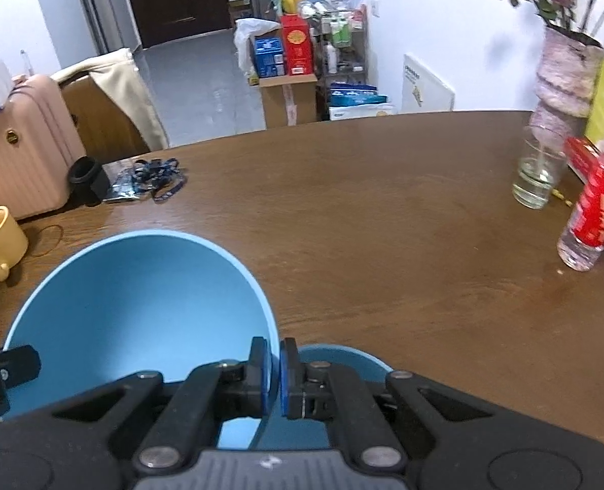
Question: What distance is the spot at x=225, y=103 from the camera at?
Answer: approx. 268.3 cm

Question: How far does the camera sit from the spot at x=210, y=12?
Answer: approx. 403.7 cm

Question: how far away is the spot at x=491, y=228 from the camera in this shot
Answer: approx. 50.3 cm

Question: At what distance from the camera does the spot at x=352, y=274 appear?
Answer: approx. 46.3 cm

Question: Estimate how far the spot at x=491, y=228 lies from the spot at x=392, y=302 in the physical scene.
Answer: approx. 20.7 cm

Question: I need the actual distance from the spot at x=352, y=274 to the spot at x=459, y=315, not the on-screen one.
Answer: approx. 14.2 cm

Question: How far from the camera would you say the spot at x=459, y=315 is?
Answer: approx. 41.0 cm

